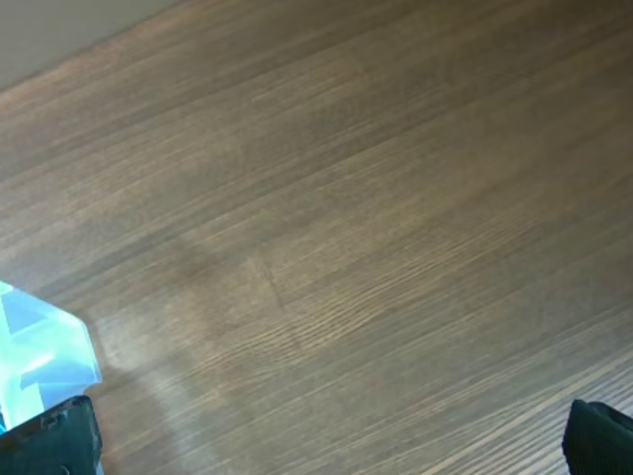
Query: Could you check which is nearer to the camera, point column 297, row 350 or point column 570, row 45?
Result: Point column 297, row 350
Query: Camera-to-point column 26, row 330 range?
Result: ~337 mm
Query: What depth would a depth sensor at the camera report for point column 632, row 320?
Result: ~384 mm
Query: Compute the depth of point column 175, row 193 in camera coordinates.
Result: ~465 mm
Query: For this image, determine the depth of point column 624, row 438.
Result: ~74 mm
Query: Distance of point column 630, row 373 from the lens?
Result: ~371 mm
